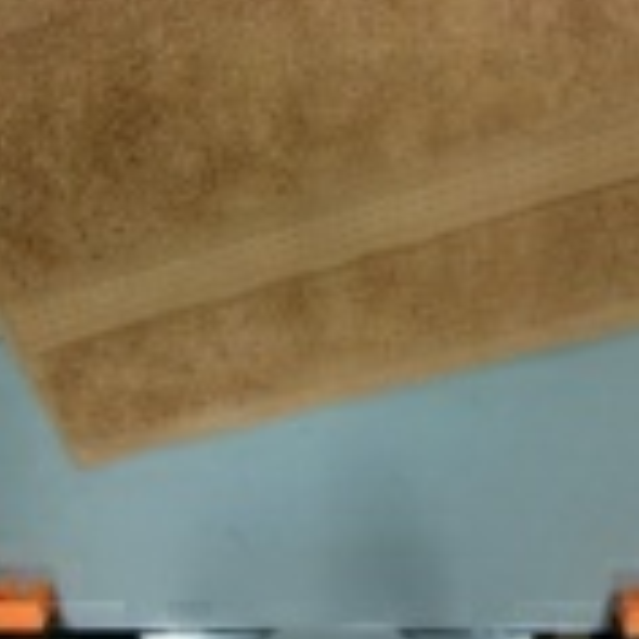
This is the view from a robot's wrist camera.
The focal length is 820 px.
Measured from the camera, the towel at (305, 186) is 31 cm away.
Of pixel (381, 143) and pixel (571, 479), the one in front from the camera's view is pixel (381, 143).
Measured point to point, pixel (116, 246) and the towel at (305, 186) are 8 cm apart.
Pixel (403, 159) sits 30 cm from the camera.
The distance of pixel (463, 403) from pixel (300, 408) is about 7 cm.
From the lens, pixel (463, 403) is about 34 cm away.
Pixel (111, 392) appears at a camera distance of 34 cm.
